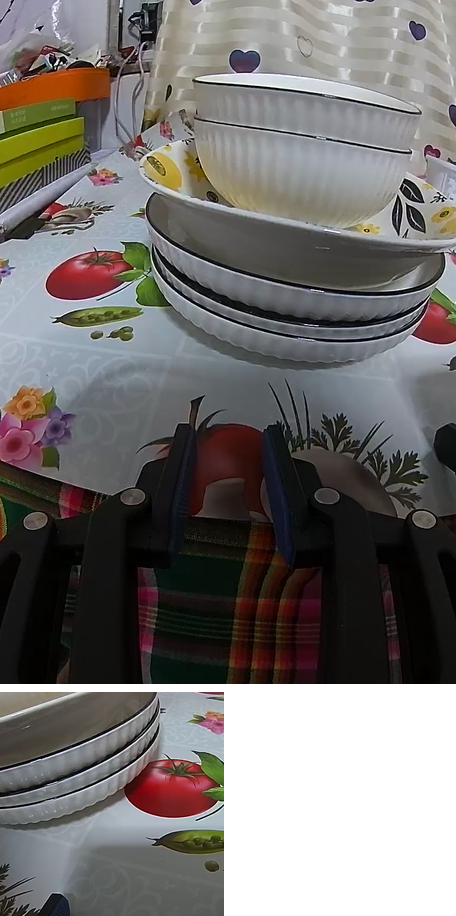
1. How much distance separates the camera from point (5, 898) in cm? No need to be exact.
13 centimeters
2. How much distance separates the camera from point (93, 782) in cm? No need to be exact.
14 centimeters
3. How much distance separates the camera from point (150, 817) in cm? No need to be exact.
16 centimeters
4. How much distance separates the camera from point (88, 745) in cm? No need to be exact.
13 centimeters
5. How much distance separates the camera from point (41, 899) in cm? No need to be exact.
13 centimeters
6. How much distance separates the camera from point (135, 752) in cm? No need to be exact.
15 centimeters
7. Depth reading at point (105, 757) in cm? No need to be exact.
14 centimeters
